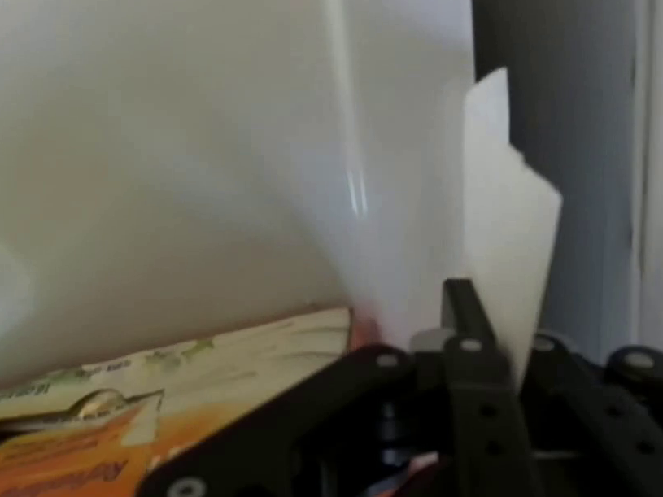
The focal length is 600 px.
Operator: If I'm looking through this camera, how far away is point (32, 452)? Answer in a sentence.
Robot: From the viewpoint of this photo, point (32, 452) is 173 mm away.
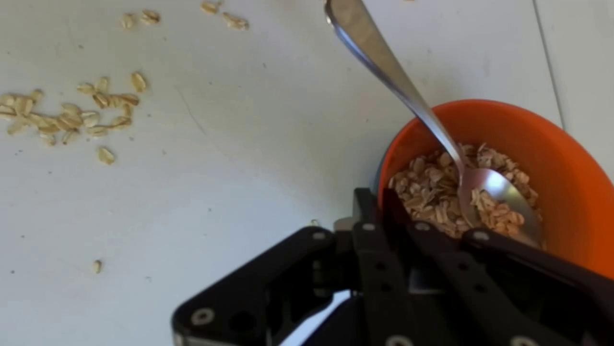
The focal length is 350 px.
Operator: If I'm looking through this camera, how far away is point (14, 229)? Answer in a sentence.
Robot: From the viewpoint of this photo, point (14, 229) is 174 mm away.
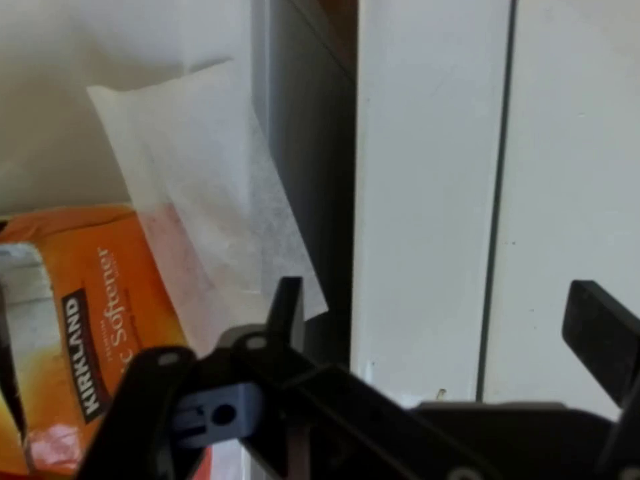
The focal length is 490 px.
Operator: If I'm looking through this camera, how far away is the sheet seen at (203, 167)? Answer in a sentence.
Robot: From the viewpoint of this photo, the sheet seen at (203, 167) is 293 mm away.
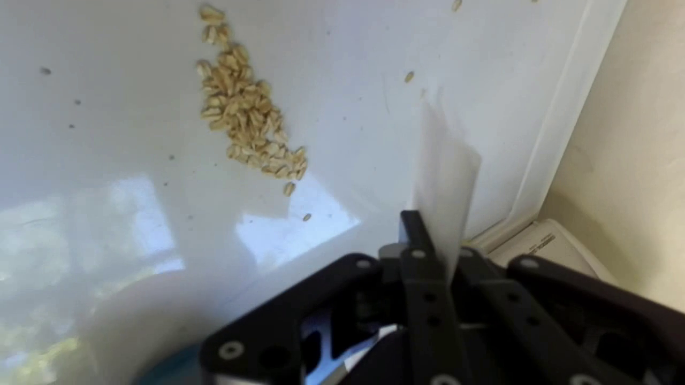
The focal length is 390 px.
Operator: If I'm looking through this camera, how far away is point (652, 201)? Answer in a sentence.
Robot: From the viewpoint of this photo, point (652, 201) is 482 mm away.
